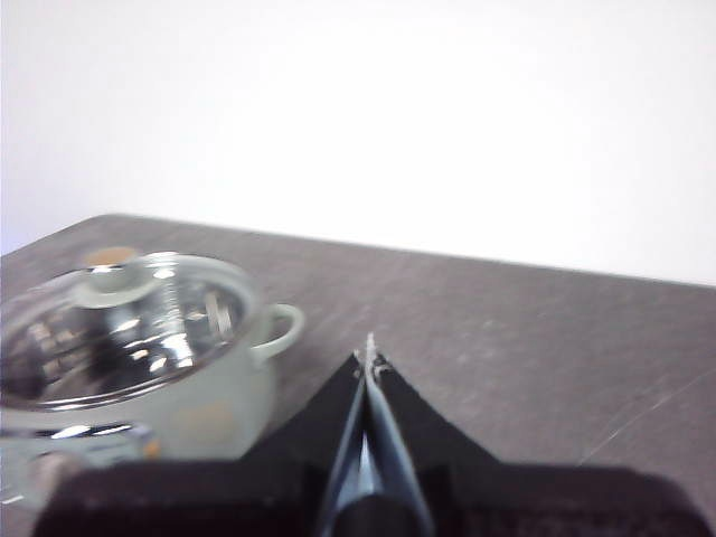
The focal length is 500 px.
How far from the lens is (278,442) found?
84 mm

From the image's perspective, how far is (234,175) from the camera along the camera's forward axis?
0.93m

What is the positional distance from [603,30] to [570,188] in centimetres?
20.8

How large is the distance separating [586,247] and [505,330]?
0.735 ft

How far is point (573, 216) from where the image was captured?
752 millimetres

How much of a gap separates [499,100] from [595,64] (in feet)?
0.41

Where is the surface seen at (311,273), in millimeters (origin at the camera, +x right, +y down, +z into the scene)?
(-89, 11, 809)

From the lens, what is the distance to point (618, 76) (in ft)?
2.12

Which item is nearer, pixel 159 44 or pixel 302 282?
pixel 302 282

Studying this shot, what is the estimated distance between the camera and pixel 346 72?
0.77 m

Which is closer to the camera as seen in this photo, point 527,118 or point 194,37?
point 527,118

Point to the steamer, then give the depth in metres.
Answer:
(147,370), 0.536 metres

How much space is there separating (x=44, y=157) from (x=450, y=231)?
86.0cm

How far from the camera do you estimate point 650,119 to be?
0.66 meters

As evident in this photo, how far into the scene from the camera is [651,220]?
2.347 ft

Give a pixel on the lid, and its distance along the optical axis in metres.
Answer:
(113, 324), 0.522 metres

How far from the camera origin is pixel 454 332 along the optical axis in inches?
25.55

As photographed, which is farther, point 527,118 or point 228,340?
point 527,118

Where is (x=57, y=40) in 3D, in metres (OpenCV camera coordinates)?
(-0.562, -0.411, 0.916)
